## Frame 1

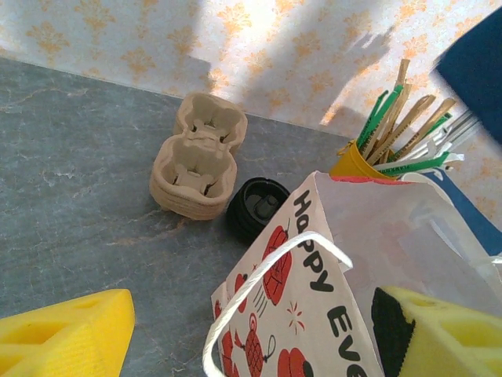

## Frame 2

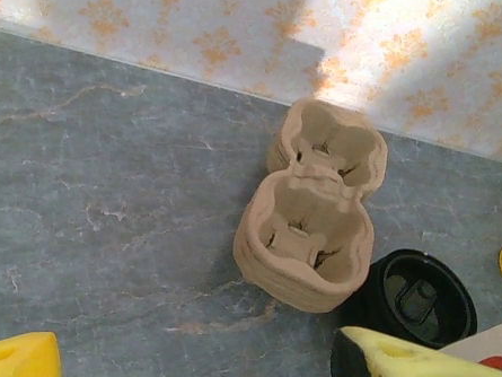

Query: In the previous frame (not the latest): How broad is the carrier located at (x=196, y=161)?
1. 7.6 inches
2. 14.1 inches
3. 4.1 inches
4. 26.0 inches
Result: 3
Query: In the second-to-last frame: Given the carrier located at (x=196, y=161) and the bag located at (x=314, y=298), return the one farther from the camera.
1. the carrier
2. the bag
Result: 1
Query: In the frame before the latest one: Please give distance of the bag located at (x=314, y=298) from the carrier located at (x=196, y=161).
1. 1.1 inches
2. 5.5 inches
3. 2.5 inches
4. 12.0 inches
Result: 4
